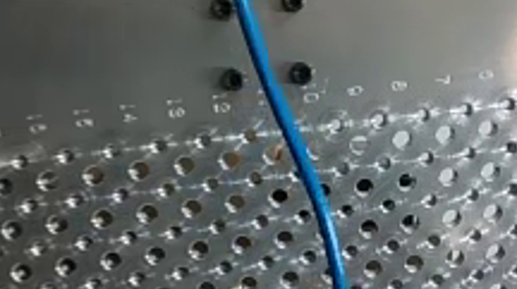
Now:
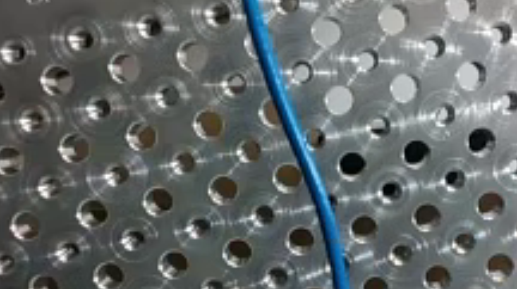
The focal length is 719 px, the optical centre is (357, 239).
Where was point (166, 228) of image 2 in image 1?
[159, 271]
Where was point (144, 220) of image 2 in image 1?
[144, 266]
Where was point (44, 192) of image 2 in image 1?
[80, 245]
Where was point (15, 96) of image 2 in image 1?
[65, 184]
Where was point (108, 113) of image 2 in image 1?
[126, 198]
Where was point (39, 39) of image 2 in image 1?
[84, 148]
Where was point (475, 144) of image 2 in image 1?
[366, 228]
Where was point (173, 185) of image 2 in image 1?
[167, 244]
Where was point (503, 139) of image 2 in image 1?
[384, 228]
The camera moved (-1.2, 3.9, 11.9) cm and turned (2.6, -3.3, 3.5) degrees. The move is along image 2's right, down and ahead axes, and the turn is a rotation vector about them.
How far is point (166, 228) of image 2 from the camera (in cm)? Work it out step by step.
In image 1: (159, 271)
Lens distortion: small
Corrected for the turn = (159, 271) rotated by (-2.6, 3.3, -3.5) degrees = (206, 314)
Parallax in y = 314 − 228 = 86 px
Pixels from centre = 314 − 239 = 75 px
Depth = (focal length × move down − pixels from centre × move ahead) / parallax = (719 × 3.9 − 75 × 11.9) / 86 = (2804.1 − 892.5) / 86 = 1911.6 / 86 = 22.2 cm
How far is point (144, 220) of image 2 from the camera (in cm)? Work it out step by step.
In image 1: (144, 266)
Lens distortion: small
Corrected for the turn = (144, 266) rotated by (-2.6, 3.3, -3.5) degrees = (191, 310)
Parallax in y = 310 − 220 = 90 px
Pixels from centre = 310 − 239 = 71 px
Depth = (focal length × move down − pixels from centre × move ahead) / parallax = (719 × 3.9 − 71 × 11.9) / 90 = (2804.1 − 844.9) / 90 = 1959.2 / 90 = 21.8 cm
